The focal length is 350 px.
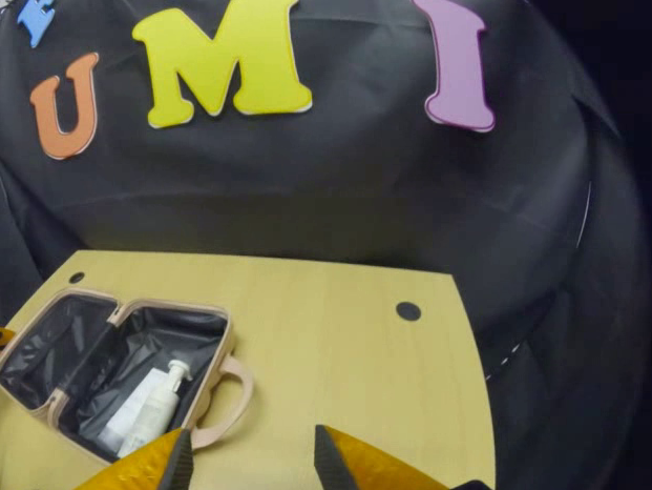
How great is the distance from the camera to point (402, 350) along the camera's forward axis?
606mm

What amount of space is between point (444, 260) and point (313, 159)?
1.386ft

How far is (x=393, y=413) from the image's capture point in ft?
1.570

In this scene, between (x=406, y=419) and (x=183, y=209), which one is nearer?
(x=406, y=419)

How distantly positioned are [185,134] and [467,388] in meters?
0.803

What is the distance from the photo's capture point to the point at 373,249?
0.863 meters

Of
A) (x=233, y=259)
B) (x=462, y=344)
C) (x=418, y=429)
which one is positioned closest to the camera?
(x=418, y=429)

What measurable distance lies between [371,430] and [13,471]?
61.4 centimetres

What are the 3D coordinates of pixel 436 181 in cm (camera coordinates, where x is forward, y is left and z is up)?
(74.6, -25.0, 17.0)

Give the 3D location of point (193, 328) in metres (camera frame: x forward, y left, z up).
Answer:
(0.568, 0.235, -0.165)

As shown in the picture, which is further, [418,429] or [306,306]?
[306,306]

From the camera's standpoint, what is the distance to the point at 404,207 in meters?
0.790

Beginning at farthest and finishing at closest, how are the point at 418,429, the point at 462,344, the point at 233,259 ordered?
the point at 233,259 > the point at 462,344 > the point at 418,429

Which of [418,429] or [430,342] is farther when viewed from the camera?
[430,342]

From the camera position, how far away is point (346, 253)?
0.877 meters

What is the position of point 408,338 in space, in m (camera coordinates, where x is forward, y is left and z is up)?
(0.634, -0.166, -0.191)

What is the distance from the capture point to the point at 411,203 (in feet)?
2.567

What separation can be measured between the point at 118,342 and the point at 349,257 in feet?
1.921

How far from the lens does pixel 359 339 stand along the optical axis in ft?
2.064

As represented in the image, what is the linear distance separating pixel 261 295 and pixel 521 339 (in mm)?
873

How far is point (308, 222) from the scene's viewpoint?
2.726 feet

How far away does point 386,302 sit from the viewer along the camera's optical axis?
28.72 inches

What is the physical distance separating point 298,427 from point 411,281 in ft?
1.552
